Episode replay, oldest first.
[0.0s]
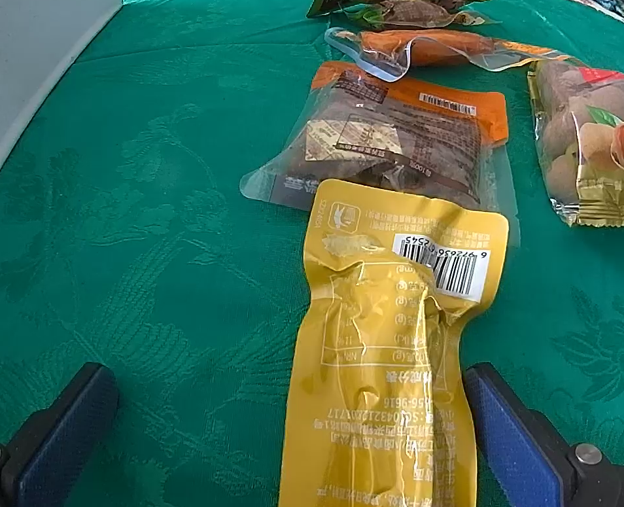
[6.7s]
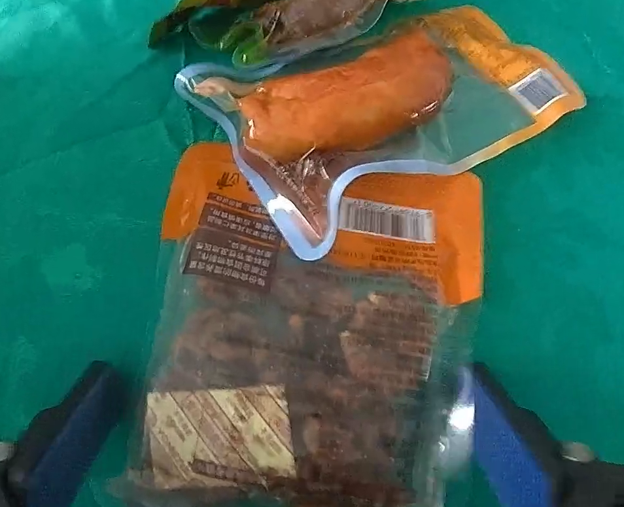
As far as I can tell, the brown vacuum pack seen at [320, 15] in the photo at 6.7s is 14 cm from the camera.
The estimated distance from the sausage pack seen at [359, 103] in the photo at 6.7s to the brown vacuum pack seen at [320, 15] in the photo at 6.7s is 5 cm.
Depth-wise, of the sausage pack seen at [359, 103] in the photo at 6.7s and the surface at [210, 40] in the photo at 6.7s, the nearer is the sausage pack seen at [359, 103] in the photo at 6.7s.
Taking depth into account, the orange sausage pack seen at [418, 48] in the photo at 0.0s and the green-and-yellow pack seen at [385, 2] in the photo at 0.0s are 6 cm apart.
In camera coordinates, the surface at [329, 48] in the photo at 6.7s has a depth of 14 cm.
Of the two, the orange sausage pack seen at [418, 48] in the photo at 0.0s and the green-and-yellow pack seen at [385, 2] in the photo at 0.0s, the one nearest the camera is the orange sausage pack.
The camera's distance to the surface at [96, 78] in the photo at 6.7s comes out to 15 cm.
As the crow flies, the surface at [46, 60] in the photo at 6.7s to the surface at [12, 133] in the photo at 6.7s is 5 cm.
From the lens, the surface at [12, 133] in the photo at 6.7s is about 14 cm away.
